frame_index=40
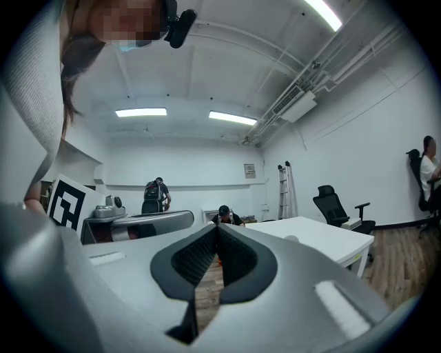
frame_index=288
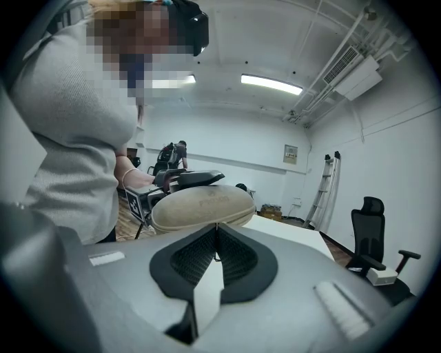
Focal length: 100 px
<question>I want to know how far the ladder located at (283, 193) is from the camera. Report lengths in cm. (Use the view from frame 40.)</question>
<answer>257</answer>
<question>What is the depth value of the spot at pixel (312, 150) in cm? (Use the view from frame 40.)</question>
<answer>187</answer>
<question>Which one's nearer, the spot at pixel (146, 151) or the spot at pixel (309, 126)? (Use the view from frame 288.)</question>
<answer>spot at pixel (309, 126)</answer>
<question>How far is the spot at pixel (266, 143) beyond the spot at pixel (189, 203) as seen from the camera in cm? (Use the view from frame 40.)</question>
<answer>66</answer>
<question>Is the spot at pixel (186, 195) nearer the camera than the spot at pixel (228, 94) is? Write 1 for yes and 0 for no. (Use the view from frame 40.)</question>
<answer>0</answer>
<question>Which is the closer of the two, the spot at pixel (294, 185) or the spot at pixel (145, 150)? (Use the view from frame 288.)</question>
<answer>spot at pixel (294, 185)</answer>
